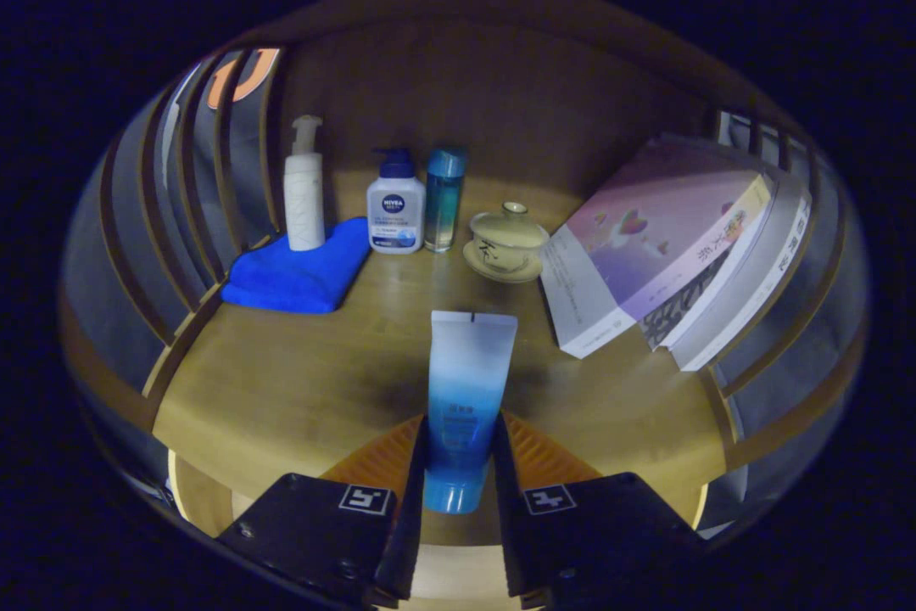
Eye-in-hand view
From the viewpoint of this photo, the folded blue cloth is 0.23m away.
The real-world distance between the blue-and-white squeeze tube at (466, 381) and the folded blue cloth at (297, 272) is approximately 0.21m.
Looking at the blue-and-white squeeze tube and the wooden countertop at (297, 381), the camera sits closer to the blue-and-white squeeze tube.
